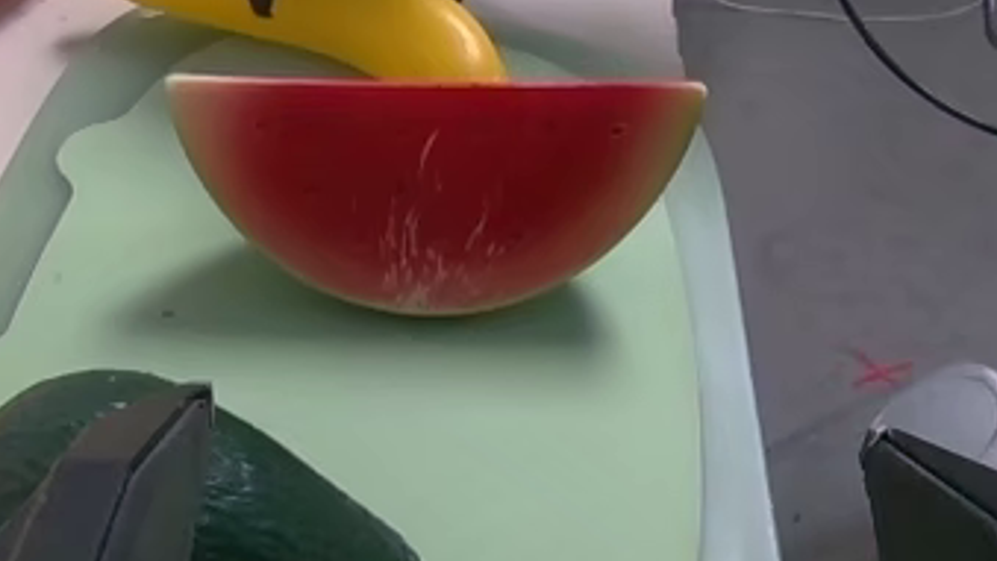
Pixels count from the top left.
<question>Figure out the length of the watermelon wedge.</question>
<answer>Roughly 4.5 inches.</answer>
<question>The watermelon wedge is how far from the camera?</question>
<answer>Roughly 11.1 inches.</answer>
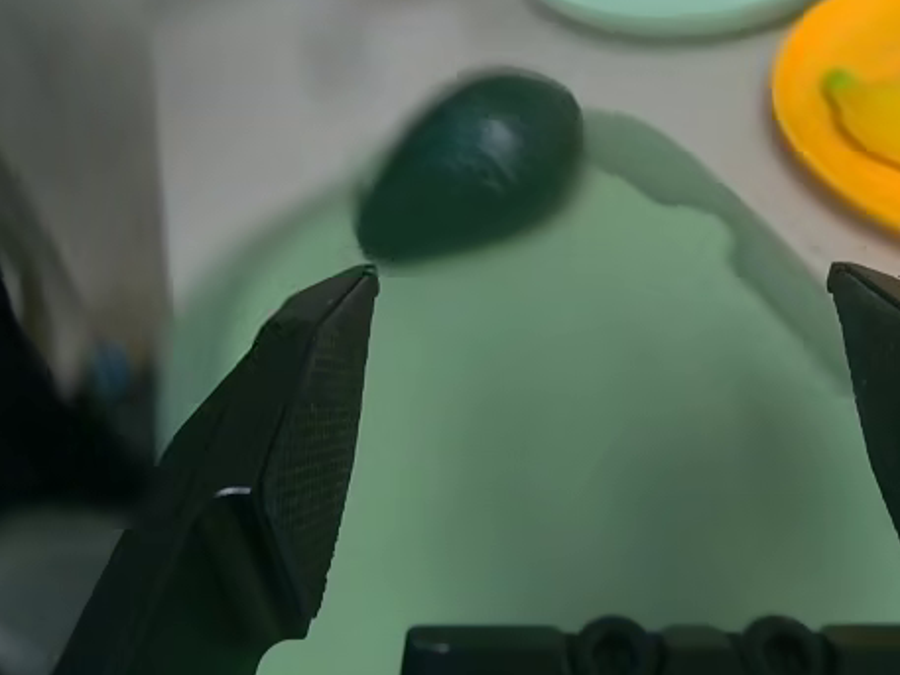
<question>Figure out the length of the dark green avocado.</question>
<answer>Roughly 3.7 inches.</answer>
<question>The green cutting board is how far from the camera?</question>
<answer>Roughly 9.0 inches.</answer>
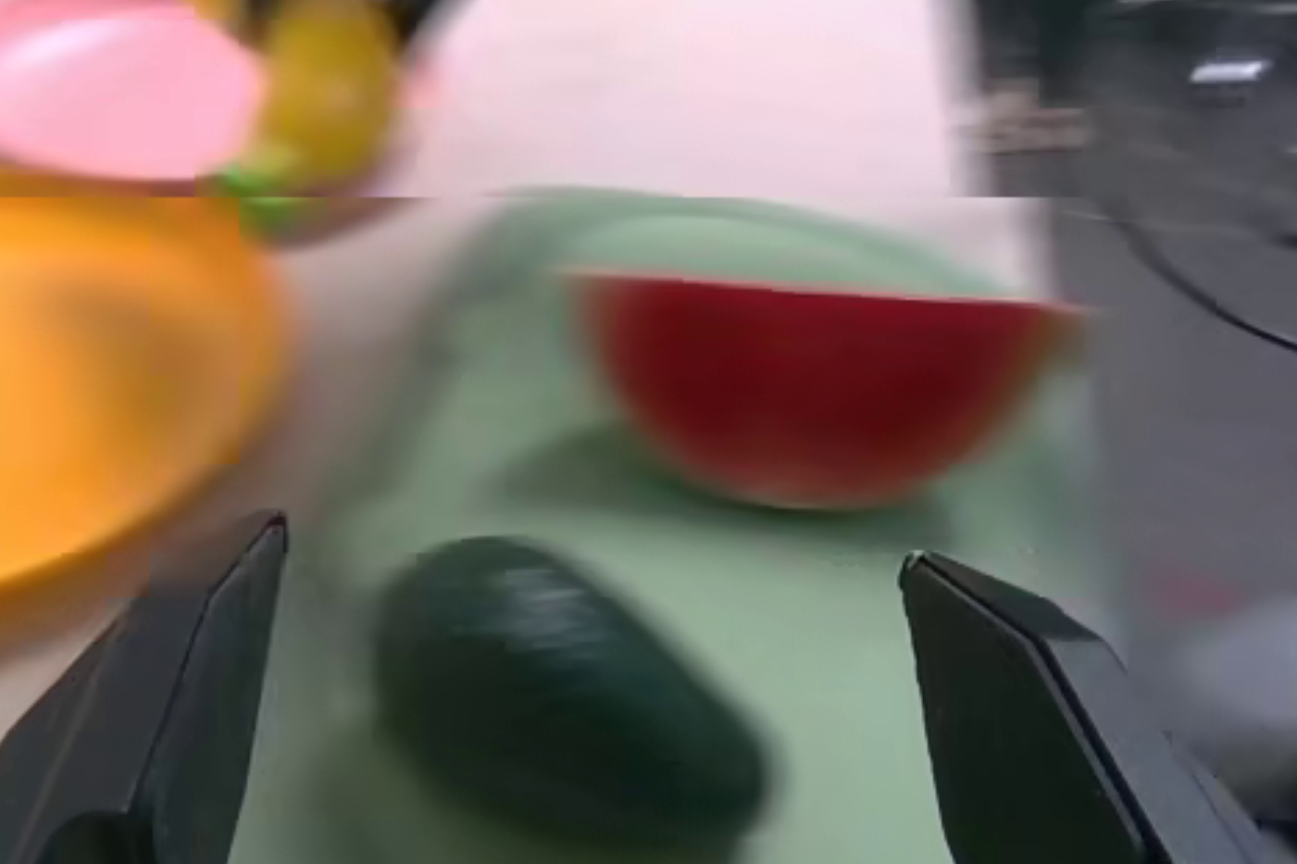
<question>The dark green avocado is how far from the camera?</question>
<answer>Roughly 8.0 inches.</answer>
